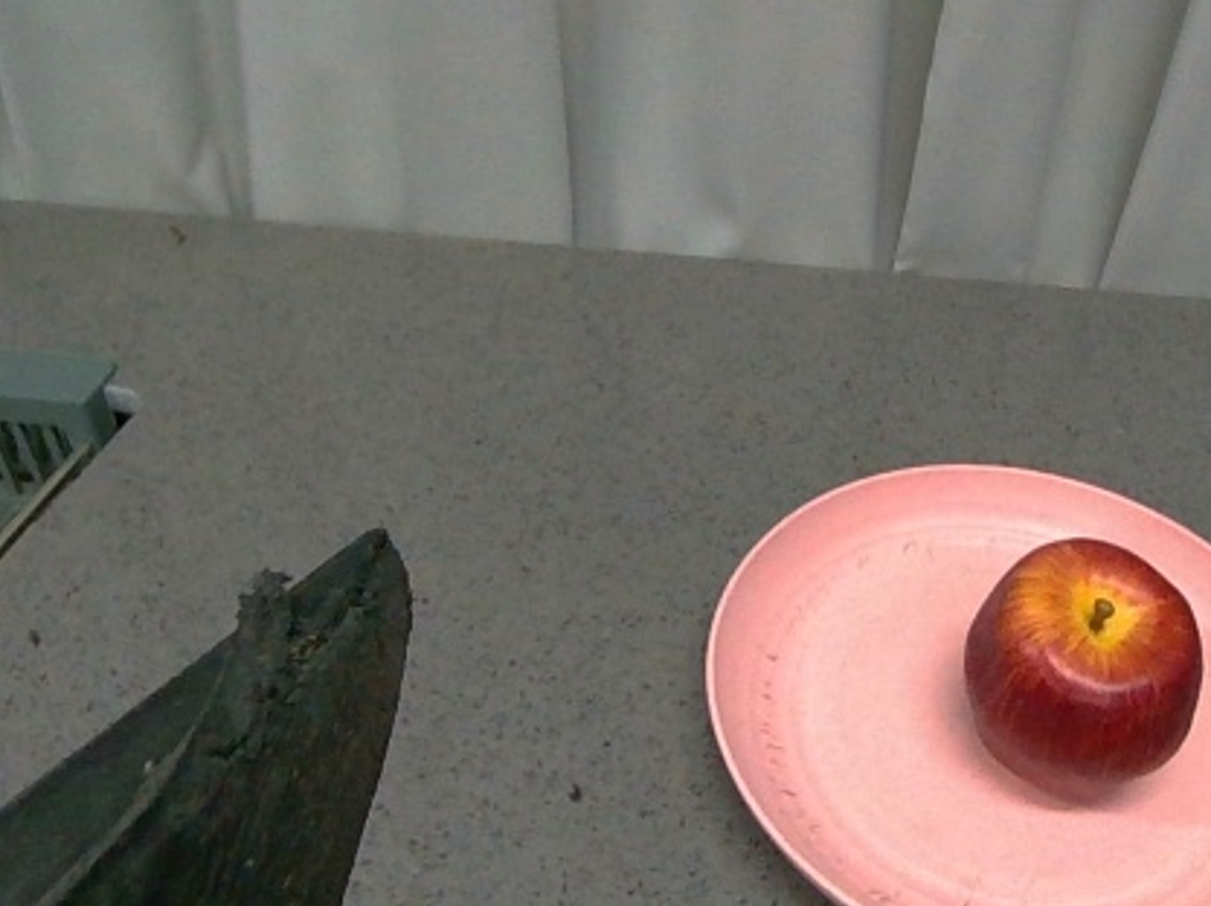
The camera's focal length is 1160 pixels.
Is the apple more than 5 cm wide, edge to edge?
yes

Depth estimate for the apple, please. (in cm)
approx. 37.1 cm

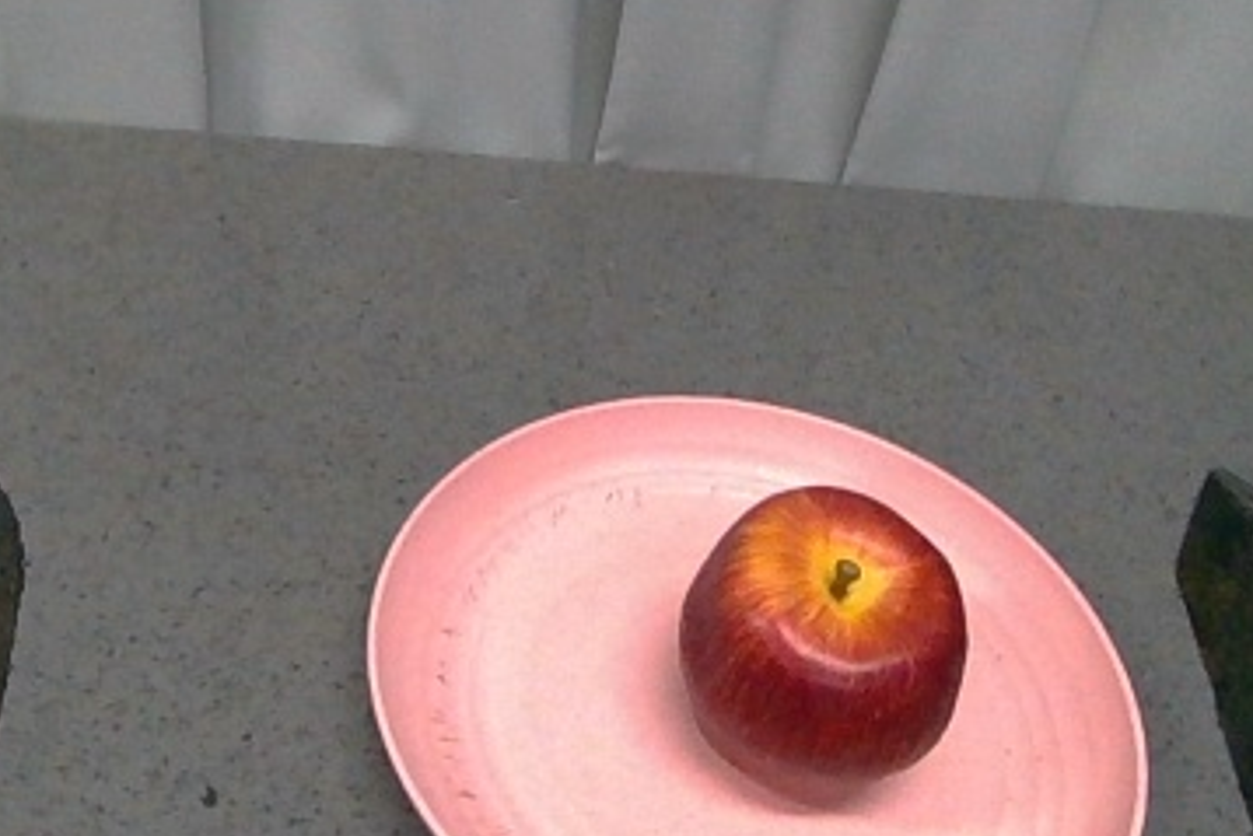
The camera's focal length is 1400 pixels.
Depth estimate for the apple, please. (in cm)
approx. 36.7 cm

